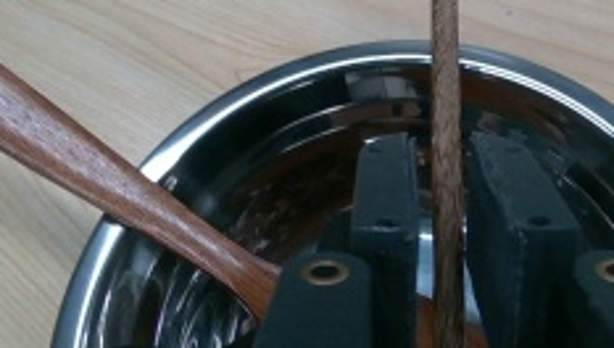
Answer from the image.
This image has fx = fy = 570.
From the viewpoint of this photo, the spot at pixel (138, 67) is 23 cm away.
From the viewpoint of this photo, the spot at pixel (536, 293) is 7 cm away.
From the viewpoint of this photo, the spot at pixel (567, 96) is 12 cm away.
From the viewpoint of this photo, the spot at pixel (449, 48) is 11 cm away.
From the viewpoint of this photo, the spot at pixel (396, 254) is 7 cm away.
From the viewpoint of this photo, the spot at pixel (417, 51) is 14 cm away.
